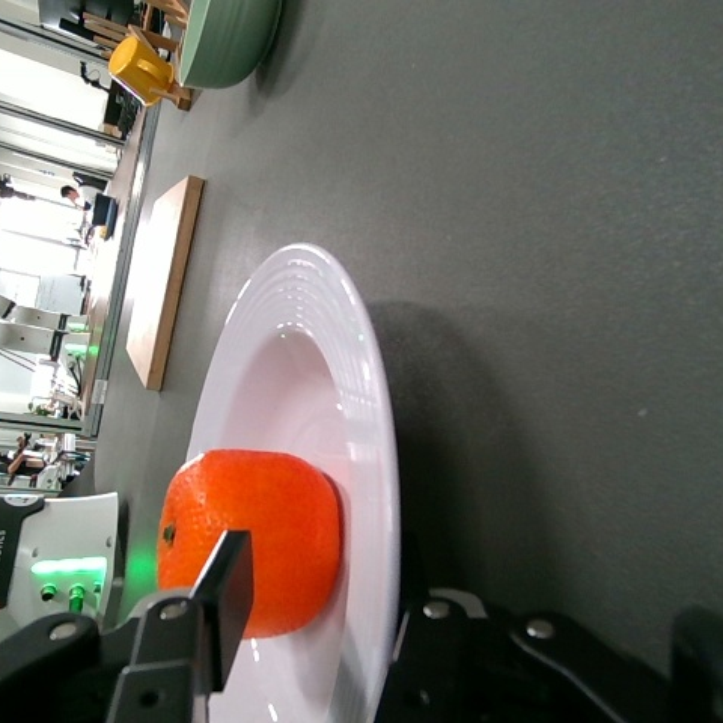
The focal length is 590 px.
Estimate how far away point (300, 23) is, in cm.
39.3
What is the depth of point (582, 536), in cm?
12.6
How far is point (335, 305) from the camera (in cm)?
17.5
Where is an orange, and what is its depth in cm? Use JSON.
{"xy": [273, 496], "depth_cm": 19.2}
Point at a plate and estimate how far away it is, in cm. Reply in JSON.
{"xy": [297, 387], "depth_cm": 24.8}
